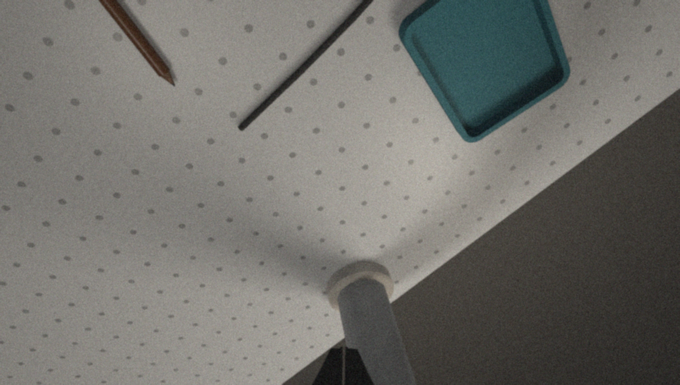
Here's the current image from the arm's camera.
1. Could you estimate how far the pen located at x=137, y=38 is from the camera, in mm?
319
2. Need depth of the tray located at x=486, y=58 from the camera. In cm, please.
39.0
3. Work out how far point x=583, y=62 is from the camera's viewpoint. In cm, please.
41.5
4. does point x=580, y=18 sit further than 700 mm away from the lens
no
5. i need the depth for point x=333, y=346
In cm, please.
179.7
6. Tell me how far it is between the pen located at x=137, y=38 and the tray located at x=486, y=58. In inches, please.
11.9
